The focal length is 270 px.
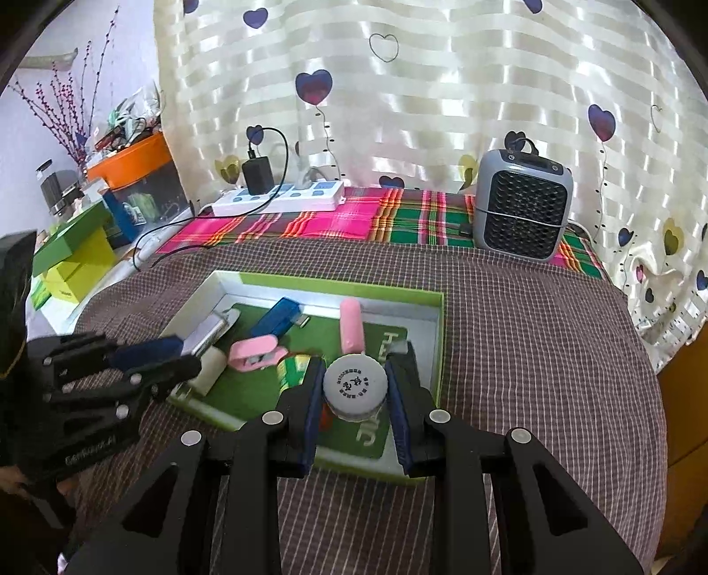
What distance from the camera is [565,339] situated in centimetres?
20.1

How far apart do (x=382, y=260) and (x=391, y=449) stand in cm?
20.8

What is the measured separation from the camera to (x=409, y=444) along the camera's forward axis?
70 mm

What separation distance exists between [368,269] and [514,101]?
34.3cm

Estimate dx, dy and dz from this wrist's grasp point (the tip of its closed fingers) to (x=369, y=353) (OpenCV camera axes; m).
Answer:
(0.013, 0.010, 0.090)

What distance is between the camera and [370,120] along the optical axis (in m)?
0.38

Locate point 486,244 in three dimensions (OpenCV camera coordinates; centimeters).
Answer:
(15.9, -6.1, 29.1)

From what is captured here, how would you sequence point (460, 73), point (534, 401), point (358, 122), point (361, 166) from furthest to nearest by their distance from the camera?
point (361, 166) → point (358, 122) → point (460, 73) → point (534, 401)

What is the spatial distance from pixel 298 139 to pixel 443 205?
0.942 ft

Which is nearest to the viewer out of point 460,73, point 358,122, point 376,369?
point 376,369

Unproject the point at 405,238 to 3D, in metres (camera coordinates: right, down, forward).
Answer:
(0.070, -0.075, 0.344)

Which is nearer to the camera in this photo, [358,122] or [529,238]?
[529,238]

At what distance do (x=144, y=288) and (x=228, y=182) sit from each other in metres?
0.34

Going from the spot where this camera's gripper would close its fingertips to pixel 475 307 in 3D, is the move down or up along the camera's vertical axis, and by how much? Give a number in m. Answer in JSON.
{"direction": "up", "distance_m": 0.026}

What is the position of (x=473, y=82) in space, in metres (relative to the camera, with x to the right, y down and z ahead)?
(0.181, -0.321, 0.282)

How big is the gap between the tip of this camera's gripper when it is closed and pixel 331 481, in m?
0.09

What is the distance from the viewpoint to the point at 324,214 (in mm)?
415

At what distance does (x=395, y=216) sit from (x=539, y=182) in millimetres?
219

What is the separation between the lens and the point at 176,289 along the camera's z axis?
1.029 feet

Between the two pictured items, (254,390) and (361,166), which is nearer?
(254,390)

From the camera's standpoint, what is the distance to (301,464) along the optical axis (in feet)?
0.21

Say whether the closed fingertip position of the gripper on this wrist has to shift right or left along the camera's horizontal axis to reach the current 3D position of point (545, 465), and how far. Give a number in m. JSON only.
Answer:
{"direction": "right", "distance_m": 0.052}

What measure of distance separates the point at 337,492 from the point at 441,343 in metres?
0.12

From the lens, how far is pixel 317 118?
15.45 inches

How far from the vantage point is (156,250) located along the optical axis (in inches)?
17.22

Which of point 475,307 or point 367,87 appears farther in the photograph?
point 367,87

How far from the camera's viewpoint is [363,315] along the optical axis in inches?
9.73
